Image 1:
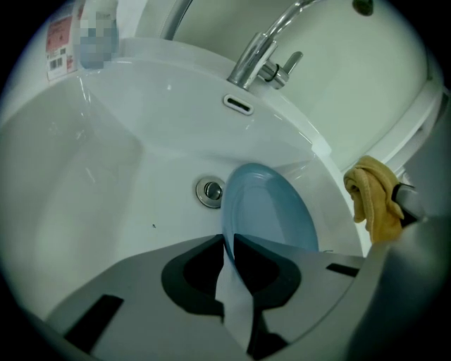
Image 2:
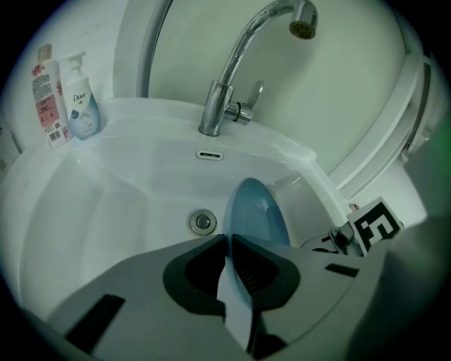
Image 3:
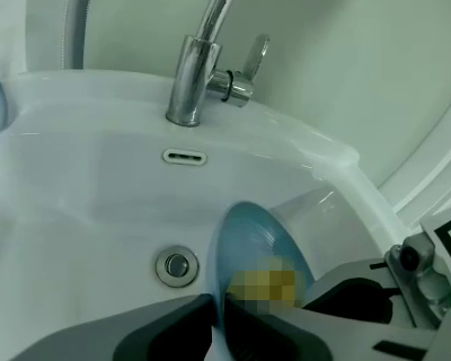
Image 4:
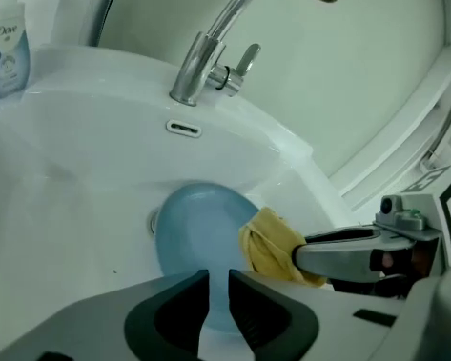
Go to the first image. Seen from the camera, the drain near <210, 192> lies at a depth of 18.4 cm.
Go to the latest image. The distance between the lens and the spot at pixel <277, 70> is 41.2 cm.
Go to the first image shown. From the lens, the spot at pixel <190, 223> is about 14.8 cm away.
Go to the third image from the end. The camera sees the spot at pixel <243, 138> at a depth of 26.3 cm.
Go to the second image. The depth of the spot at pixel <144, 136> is 15.0 cm.
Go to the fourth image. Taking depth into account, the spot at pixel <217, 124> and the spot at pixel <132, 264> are 24.5 cm apart.
